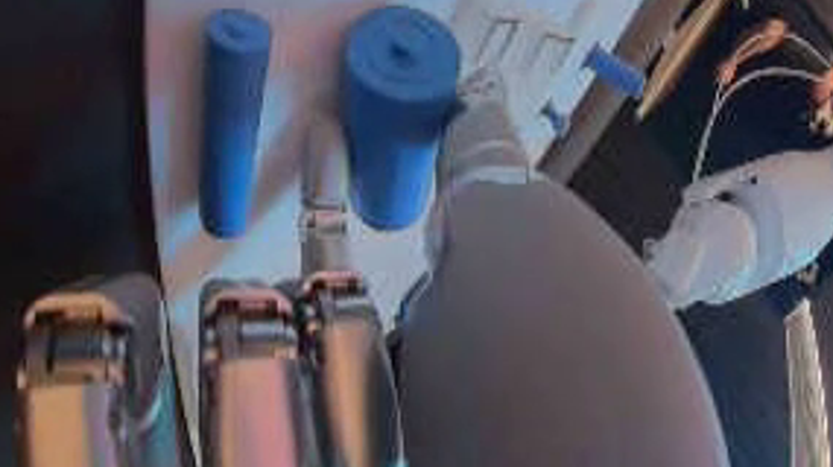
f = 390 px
What is the maximum extent of the thinner blue cylinder in inches? Leave out the unit.
Answer: 1.9
